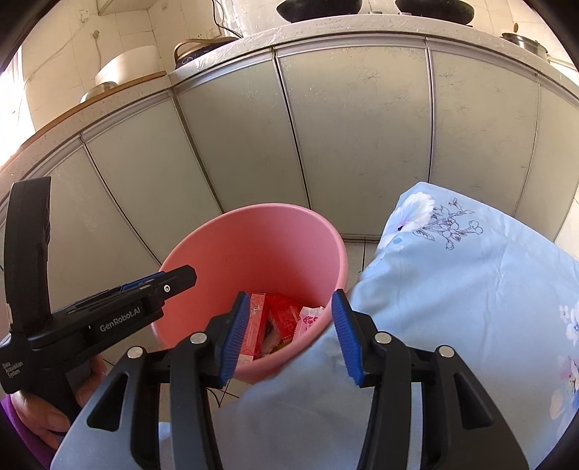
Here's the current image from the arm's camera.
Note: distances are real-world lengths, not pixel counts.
| range the spot at column 313, row 407 to the spot at column 241, row 102 | 0.70m |
| the spot at column 203, row 302 vs the spot at column 397, row 163 farther | the spot at column 397, row 163 |
| lens-to-spot at column 303, row 351 distance | 0.15m |
